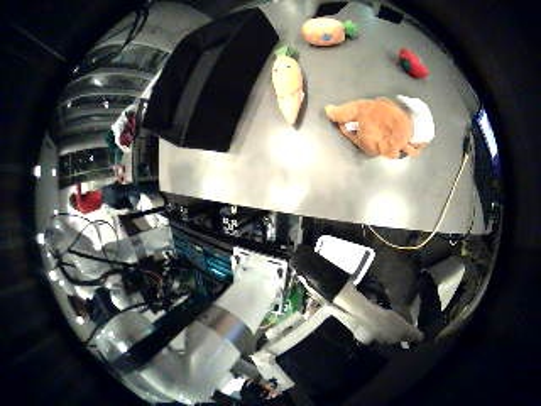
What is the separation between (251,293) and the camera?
212 mm

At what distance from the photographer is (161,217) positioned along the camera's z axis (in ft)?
1.49

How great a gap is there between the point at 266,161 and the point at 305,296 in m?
1.14

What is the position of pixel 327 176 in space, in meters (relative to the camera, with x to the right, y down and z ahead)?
(0.117, -0.046, 0.237)

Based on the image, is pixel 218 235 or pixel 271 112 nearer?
pixel 271 112

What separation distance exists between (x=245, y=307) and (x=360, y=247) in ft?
2.60

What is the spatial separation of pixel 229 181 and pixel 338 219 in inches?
11.29

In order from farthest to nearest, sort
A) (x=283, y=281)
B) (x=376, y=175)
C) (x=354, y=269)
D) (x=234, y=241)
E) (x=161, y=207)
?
(x=161, y=207)
(x=354, y=269)
(x=234, y=241)
(x=283, y=281)
(x=376, y=175)

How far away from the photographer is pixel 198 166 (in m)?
0.38

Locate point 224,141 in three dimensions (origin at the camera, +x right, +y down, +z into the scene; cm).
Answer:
(-10.9, -14.5, 28.7)

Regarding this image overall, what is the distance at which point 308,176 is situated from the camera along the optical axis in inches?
9.96

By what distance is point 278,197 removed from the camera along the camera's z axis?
289mm

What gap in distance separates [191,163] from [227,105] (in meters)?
0.25

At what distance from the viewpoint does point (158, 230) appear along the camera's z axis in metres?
0.41

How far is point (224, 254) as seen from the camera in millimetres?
312

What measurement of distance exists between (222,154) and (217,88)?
0.18 metres

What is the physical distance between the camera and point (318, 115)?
0.22 metres

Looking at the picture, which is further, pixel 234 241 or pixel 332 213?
pixel 234 241

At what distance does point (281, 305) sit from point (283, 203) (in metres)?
0.26

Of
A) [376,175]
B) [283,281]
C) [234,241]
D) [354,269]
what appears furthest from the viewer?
[354,269]

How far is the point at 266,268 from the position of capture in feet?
0.83

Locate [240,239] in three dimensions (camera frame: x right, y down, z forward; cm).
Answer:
(-7.4, 10.7, 33.3)
